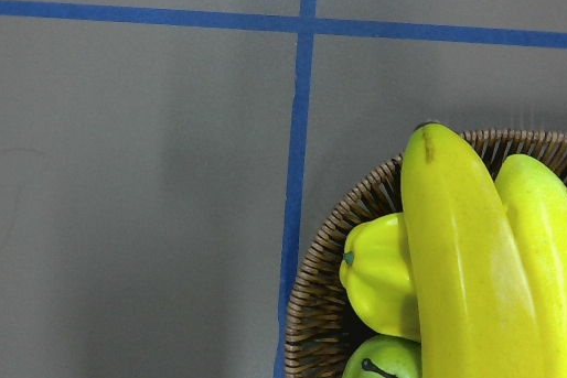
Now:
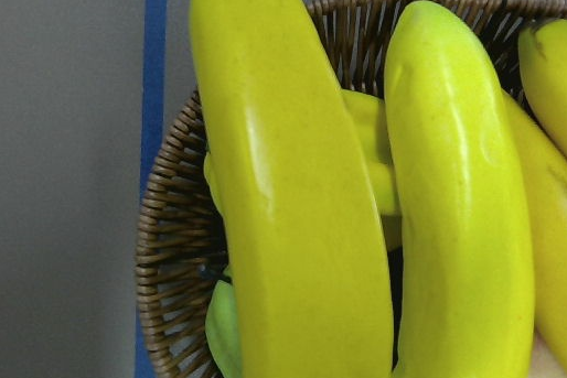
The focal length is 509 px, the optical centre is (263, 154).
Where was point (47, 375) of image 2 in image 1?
out of view
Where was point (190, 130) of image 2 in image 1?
[330, 238]
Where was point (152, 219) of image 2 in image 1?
[299, 307]
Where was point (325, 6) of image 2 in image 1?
hidden
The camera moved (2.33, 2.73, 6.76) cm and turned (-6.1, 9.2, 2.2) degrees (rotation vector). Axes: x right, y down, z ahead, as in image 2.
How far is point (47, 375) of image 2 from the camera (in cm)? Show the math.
Same point in image 1: out of view, so can't triangulate
Depth by eye ≈ 25.4 cm
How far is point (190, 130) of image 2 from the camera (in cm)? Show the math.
Same point in image 1: (330, 238)
Lens distortion: small
Without the rotation = (330, 238) rotated by (6.1, -9.2, -2.2) degrees = (250, 182)
Shift in x = 250 − 190 = 60 px
Pixels from centre = 250 − 263 = -13 px
Depth = (focal length × move right − pixels from centre × move ahead) ÷ shift = (509 × 2.33 − (-13) × 6.76) ÷ 60 = (1185.97 − (-87.88)) ÷ 60 = 1273.85 ÷ 60 = 21.2 cm
